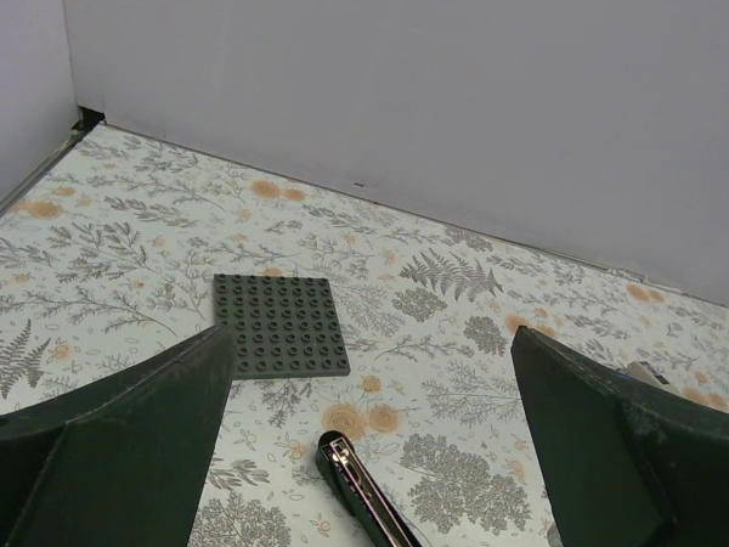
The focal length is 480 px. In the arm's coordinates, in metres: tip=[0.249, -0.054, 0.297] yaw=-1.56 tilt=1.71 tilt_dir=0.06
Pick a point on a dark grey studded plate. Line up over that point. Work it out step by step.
Dark grey studded plate: at (284, 322)
Spot straight below the gripper: below the picture
Gap right in the picture ≈ -0.007 m
Gap up in the picture ≈ 0.236 m
Picture right, in the arm's axes = (cos(yaw), sin(yaw)) = (cos(-1.56), sin(-1.56)) = (0.011, -1.000)
Picture up, in the arm's axes = (-sin(yaw), cos(yaw)) = (1.000, 0.011)
Move = gap right × picture right + gap up × picture up = -0.007 × (0.011, -1.000) + 0.236 × (1.000, 0.011) = (0.236, 0.010) m
New position = tip + move = (0.249, -0.054) + (0.236, 0.010) = (0.485, -0.044) m
Length of the move = √(0.236² + 0.010²) = 0.236 m
Already lined up (within 0.02 m)? 0.236 ≥ 0.02, so no
